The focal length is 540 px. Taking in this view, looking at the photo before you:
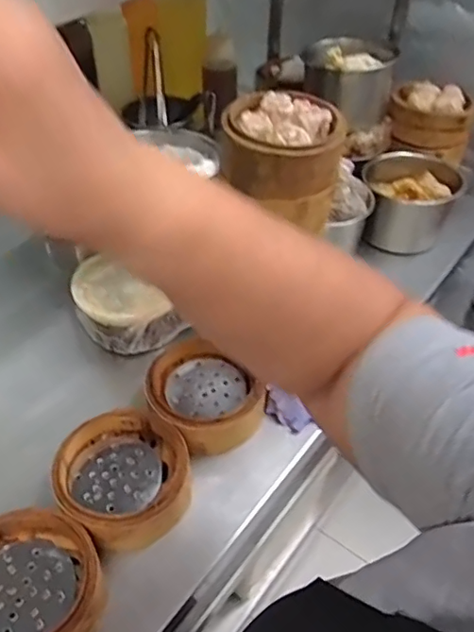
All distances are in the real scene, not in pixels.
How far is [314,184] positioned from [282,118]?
8.4 centimetres

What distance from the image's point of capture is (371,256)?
3.213 feet

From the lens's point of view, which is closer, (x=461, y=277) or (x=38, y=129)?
(x=38, y=129)

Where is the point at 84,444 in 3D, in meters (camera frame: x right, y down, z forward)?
(-0.172, 0.146, 0.589)

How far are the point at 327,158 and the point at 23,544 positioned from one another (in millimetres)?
514

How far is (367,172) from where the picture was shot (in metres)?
0.919

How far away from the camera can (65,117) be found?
0.194 m

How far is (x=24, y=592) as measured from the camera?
488mm

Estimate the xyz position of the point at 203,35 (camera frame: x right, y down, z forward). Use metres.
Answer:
(-0.054, -0.426, 0.858)

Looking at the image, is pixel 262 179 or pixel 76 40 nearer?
pixel 262 179

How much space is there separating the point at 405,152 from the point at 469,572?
0.847 m

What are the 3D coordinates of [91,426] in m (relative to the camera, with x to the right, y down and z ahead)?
(-0.166, 0.126, 0.594)

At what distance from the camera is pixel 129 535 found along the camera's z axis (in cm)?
51.2

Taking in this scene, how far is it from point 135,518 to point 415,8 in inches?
35.69

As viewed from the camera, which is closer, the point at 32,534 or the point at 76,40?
the point at 32,534

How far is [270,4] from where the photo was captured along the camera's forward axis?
106.1 cm

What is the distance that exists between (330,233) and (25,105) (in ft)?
2.295

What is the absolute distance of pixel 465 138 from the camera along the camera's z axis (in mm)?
980

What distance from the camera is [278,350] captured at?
314 millimetres

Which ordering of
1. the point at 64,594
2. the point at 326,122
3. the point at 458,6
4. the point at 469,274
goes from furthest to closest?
1. the point at 469,274
2. the point at 458,6
3. the point at 326,122
4. the point at 64,594

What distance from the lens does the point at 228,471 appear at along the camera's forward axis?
0.632 meters

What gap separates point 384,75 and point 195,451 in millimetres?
656

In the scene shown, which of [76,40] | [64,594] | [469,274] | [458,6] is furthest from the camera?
[469,274]
